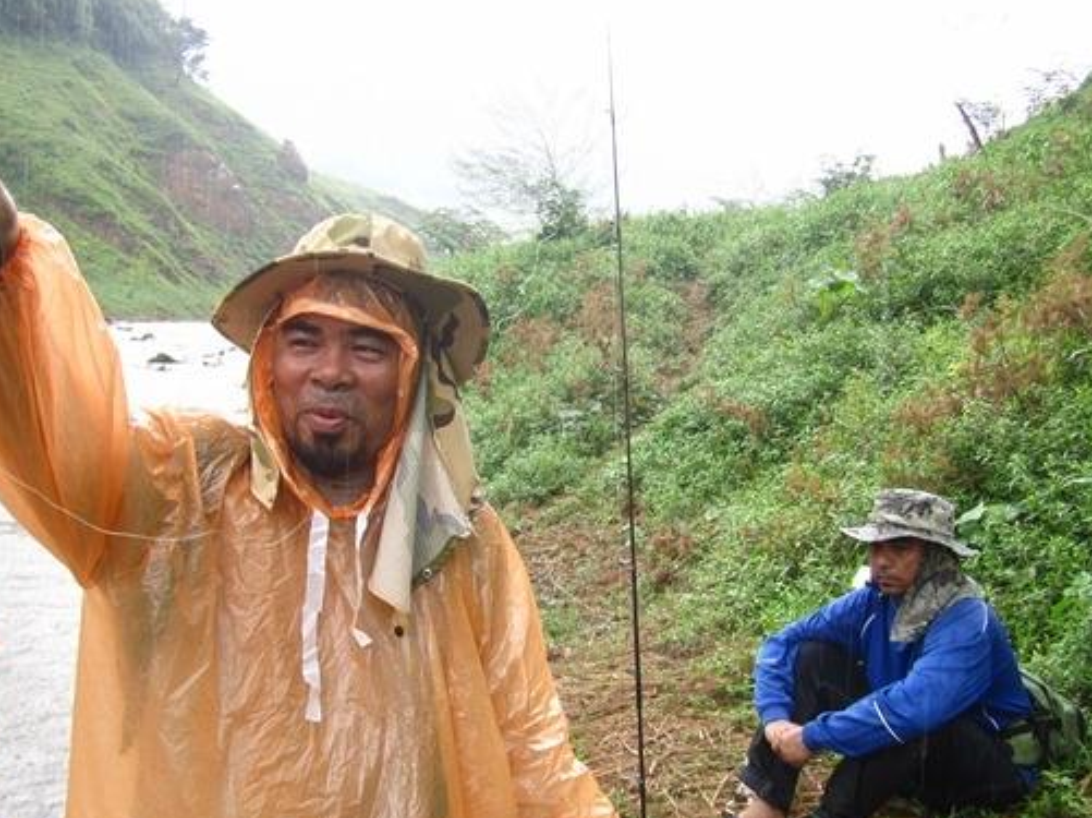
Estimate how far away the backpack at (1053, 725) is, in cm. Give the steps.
Opposite edges: (1038, 676), (1038, 769)
True span ~ 31.2 cm
Apparent span = 769 - 676 = 93 px
Focal length ~ 1110 px
Distance from the camera = focal length * true span / apparent span = 1110 * 31.2 / 93 = 372.4 cm
